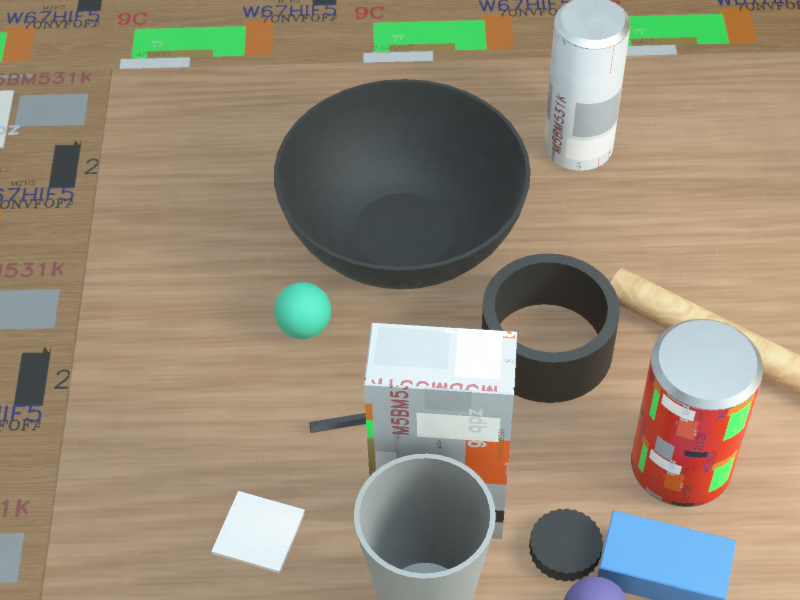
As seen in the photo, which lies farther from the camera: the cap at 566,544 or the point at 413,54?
point at 413,54
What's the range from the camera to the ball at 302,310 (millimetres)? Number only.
1032
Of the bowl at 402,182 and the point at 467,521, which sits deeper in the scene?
bowl at 402,182
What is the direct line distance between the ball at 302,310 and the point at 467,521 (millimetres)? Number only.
212
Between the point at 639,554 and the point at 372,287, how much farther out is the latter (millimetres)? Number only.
160
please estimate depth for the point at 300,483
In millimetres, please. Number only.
991
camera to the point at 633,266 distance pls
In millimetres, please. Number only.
1097
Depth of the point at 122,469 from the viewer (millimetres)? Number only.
1000
